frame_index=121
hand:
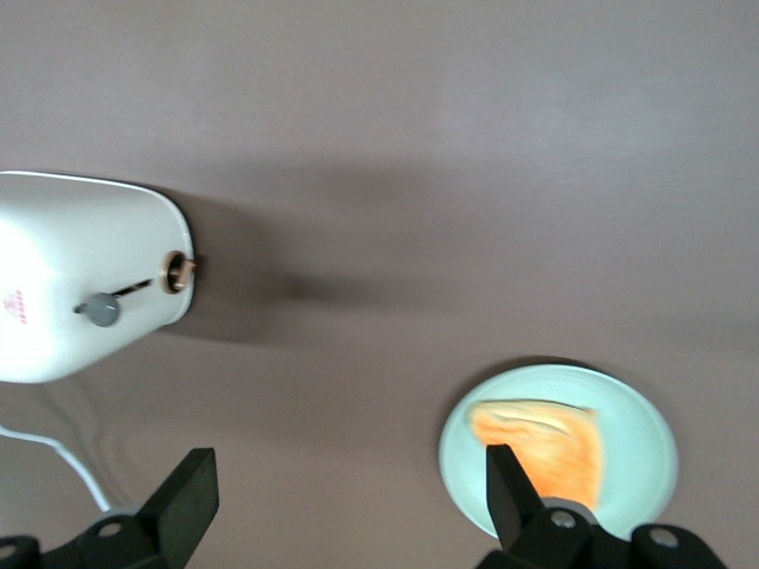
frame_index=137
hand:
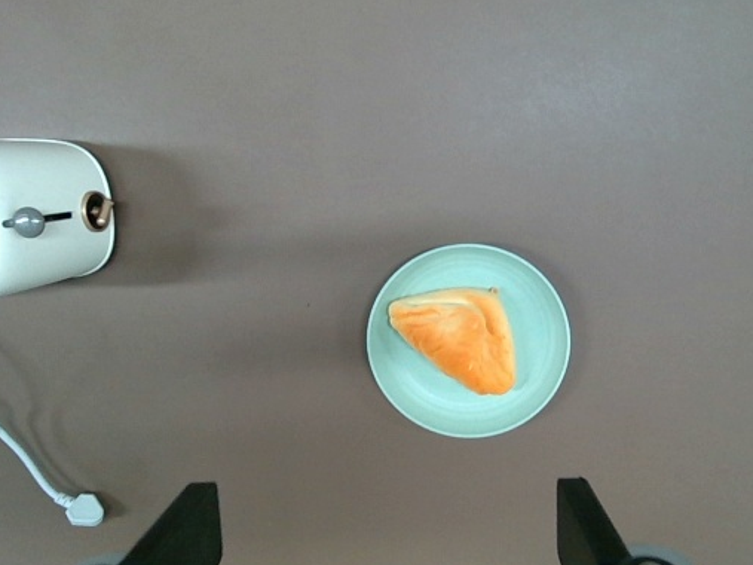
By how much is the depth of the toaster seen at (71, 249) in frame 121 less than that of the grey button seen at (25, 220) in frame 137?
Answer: 137 millimeters
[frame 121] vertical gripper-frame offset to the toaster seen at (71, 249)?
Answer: up by 58 millimeters
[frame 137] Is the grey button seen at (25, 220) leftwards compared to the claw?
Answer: yep
